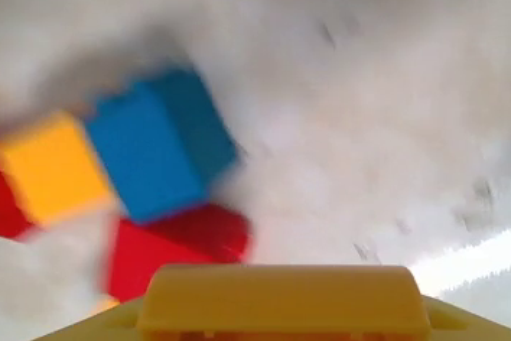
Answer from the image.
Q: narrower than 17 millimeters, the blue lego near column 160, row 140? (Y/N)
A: N.
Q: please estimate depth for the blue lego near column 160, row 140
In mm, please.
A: Around 177 millimeters.
